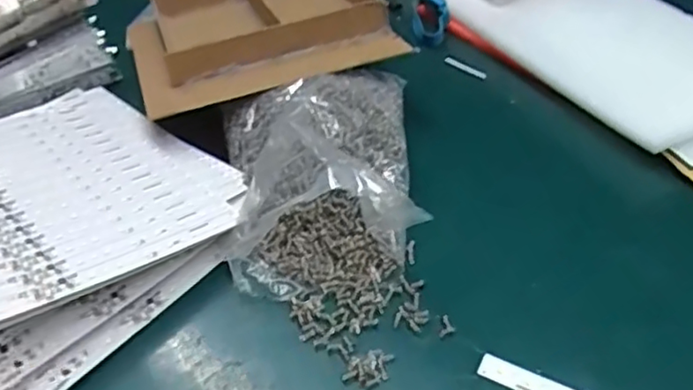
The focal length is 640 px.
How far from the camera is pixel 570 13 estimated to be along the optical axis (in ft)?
2.334

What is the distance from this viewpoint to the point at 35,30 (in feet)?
2.084

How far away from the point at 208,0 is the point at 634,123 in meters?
0.494

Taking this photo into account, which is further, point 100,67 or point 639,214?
point 100,67

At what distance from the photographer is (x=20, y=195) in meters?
0.492

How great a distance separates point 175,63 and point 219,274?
0.211m

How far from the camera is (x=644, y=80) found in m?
0.628

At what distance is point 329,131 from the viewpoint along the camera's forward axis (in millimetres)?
530

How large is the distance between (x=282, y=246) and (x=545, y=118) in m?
0.312

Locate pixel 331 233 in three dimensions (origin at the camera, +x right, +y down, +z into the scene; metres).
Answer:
(-0.013, 0.031, 0.520)

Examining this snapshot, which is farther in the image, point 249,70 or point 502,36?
point 502,36

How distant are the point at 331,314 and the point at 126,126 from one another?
28.0 cm

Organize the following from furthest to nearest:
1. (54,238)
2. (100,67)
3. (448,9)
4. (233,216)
(448,9) > (100,67) > (233,216) > (54,238)

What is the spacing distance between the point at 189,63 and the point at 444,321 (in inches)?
13.08

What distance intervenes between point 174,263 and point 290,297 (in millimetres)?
93

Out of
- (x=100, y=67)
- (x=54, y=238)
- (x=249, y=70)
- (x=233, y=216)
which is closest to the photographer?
(x=54, y=238)

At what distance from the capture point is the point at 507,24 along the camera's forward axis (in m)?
0.728

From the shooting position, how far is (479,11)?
751 mm

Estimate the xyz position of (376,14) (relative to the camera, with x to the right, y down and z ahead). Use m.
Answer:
(0.030, -0.181, 0.639)

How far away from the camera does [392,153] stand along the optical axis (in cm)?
54.7

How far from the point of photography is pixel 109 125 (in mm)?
599

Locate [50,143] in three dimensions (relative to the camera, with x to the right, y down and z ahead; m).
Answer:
(-0.260, -0.045, 0.560)

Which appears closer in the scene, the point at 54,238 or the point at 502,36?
the point at 54,238
